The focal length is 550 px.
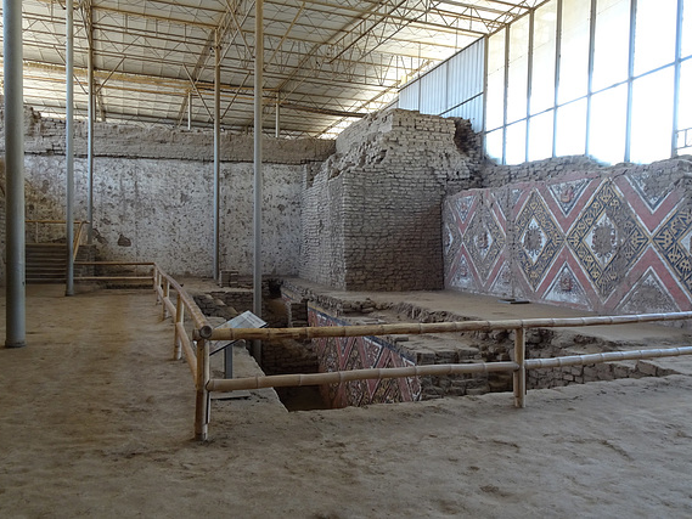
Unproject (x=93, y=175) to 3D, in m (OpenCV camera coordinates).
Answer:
(-7.47, -2.48, 16.40)

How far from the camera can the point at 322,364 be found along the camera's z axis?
11.4 metres

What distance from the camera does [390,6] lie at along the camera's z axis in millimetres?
17060

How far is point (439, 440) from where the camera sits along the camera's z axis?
3224 mm

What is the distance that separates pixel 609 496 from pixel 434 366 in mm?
1528

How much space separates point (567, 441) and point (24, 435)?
10.5 feet

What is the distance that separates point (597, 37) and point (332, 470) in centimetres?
1338

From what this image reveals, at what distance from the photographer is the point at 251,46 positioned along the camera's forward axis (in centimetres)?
1993

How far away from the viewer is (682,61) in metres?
10.7

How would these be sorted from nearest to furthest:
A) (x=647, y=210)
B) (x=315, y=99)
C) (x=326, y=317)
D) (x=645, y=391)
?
(x=645, y=391) < (x=647, y=210) < (x=326, y=317) < (x=315, y=99)

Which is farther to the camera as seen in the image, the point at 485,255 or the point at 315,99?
the point at 315,99

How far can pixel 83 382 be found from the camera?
4642 millimetres

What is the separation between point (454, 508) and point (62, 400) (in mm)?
3080

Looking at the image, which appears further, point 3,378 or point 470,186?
point 470,186

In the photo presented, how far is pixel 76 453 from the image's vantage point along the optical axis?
2981 millimetres

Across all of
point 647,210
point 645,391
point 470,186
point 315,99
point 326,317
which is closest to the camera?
point 645,391

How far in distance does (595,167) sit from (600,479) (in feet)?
35.8

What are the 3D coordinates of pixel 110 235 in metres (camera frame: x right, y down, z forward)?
(-7.52, -0.78, 17.69)

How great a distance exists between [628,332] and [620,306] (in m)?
1.69

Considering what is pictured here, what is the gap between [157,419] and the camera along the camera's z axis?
3614 millimetres

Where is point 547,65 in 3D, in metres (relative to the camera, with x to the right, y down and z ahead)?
(5.38, -5.18, 14.43)

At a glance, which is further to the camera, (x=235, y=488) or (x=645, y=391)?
(x=645, y=391)

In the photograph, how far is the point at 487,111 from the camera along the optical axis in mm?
16650
